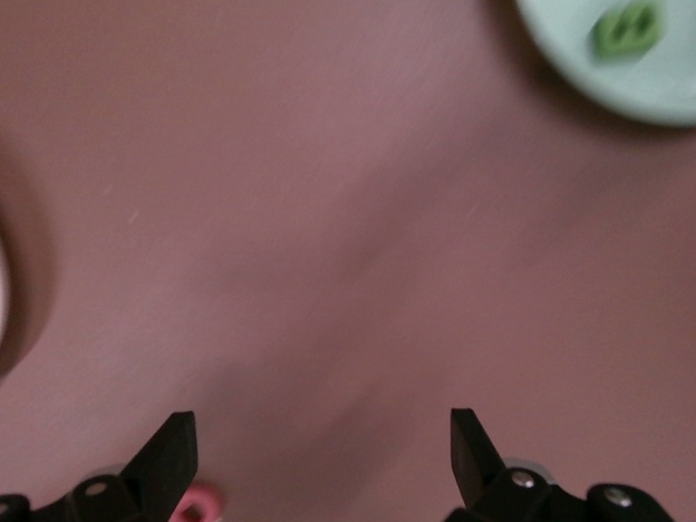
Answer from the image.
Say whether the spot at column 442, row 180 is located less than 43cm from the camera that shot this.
Yes.

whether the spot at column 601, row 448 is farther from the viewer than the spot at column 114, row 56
Yes.

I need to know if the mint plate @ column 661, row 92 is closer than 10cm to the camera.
No.

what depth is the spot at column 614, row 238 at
About 25.1cm.

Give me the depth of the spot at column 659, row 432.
About 27.3cm.

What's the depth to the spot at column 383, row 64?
About 23.4cm.

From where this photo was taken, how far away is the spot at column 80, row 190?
About 24.6cm.

